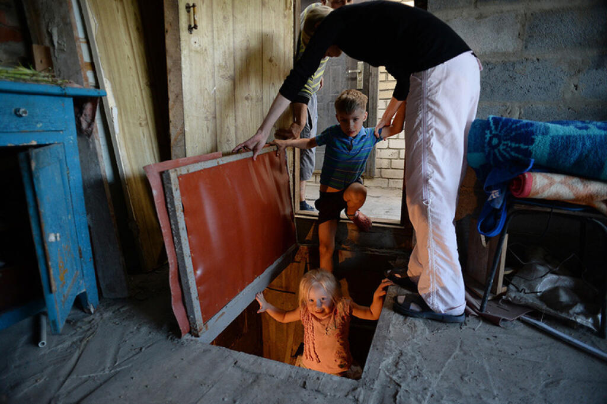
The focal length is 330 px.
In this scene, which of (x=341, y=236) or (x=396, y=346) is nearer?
(x=396, y=346)

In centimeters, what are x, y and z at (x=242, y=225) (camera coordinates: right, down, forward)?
(-38, 15, 205)

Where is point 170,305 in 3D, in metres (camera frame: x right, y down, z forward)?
(-0.77, 0.61, 1.95)

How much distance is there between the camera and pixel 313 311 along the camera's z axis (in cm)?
240

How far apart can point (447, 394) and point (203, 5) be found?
9.09 feet

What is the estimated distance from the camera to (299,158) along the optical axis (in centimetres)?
334

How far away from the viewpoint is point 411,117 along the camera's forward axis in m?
1.64

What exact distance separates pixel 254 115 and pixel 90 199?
52.4 inches

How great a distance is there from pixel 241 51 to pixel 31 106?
1.49 m

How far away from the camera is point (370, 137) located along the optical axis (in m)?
2.46

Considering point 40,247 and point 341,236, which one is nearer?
point 40,247

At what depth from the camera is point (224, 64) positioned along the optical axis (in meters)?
2.57

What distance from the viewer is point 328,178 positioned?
2.62 meters

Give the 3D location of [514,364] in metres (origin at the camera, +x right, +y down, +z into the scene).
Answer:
(0.89, 0.68, 1.41)

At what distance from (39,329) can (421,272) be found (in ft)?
6.45

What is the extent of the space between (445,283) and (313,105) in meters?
2.10

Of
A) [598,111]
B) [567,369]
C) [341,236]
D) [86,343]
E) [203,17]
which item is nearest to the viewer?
[567,369]

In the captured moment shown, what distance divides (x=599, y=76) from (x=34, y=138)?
3.03 m

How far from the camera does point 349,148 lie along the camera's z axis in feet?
8.04

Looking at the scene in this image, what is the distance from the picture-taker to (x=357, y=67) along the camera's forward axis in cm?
527

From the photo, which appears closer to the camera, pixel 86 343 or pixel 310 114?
pixel 86 343

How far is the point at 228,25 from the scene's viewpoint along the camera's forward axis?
2.51m

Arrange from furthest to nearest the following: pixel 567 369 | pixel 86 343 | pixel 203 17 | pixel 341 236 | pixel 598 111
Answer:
pixel 341 236 → pixel 203 17 → pixel 598 111 → pixel 86 343 → pixel 567 369
